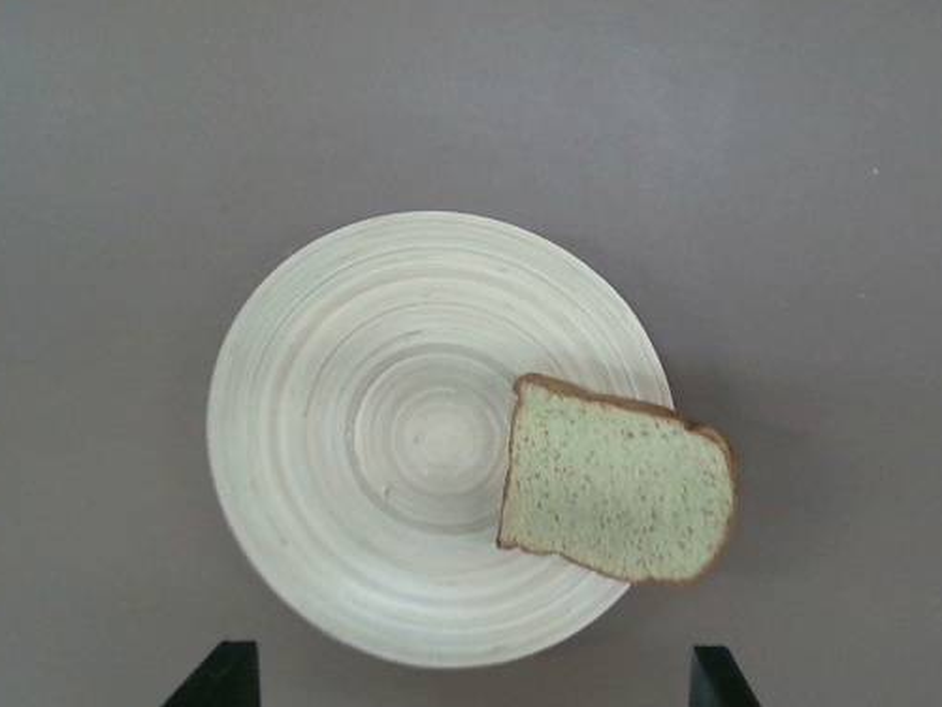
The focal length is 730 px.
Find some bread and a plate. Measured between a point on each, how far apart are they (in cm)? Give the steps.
Bread: at (620, 487), depth ≈ 43.9 cm
Plate: at (370, 364), depth ≈ 47.5 cm
Gap across the image ≈ 17.5 cm
Depth gap = 47.5 - 43.9 = 3.6 cm
Total distance = √(gap across the image² + depth gap²) = √(17.5² + 3.6²) = 17.9 cm
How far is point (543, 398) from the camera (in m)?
0.449
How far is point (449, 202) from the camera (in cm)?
46.5
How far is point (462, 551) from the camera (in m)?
0.497
